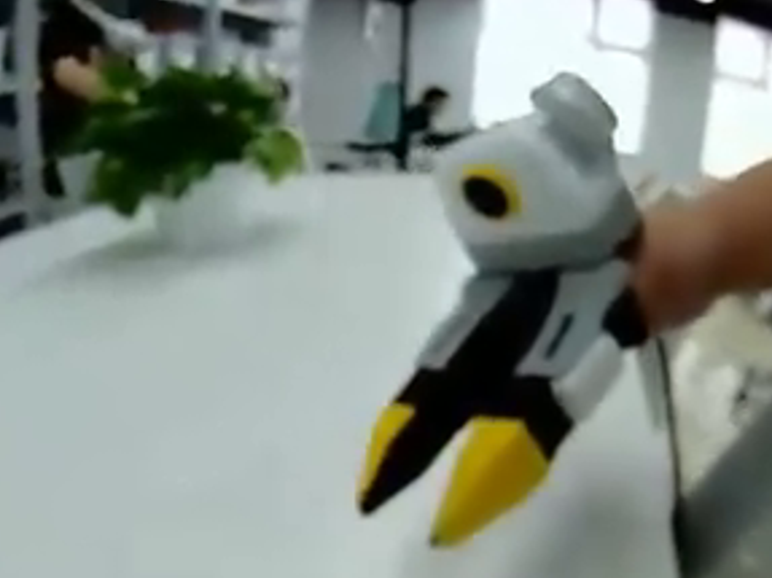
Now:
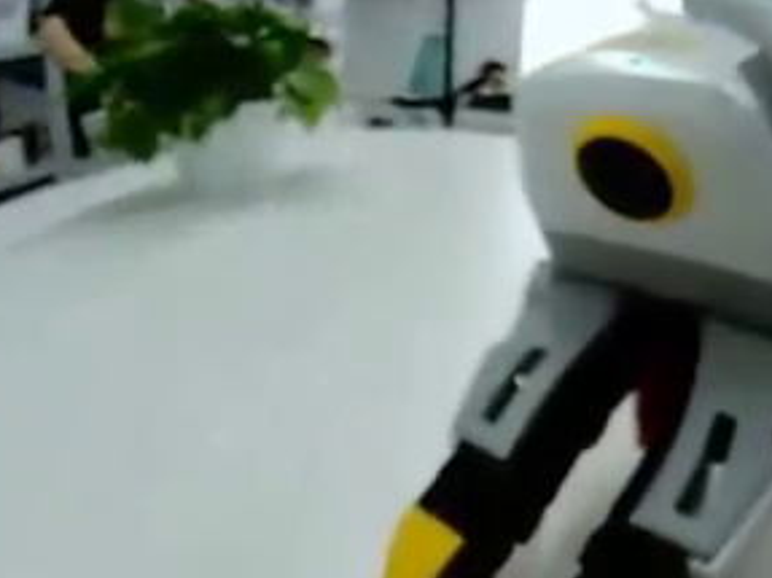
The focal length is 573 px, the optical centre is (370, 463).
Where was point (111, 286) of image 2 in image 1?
[114, 335]
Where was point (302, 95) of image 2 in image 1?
[268, 157]
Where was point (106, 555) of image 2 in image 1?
[153, 544]
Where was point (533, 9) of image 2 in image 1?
[484, 46]
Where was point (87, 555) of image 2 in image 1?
[138, 544]
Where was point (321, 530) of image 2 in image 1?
[309, 523]
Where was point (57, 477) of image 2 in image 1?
[103, 490]
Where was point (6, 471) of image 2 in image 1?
[58, 487]
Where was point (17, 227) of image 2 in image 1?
[8, 272]
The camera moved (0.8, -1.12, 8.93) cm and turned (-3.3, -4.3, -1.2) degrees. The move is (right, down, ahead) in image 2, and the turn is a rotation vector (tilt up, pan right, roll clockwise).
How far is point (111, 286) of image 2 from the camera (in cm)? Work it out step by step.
Same point in image 1: (114, 335)
Lens distortion: too large to triangulate
Depth by eye ≈ 41.7 cm
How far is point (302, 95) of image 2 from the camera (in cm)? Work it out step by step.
Same point in image 1: (268, 157)
Lens distortion: too large to triangulate
Depth by eye ≈ 59.9 cm
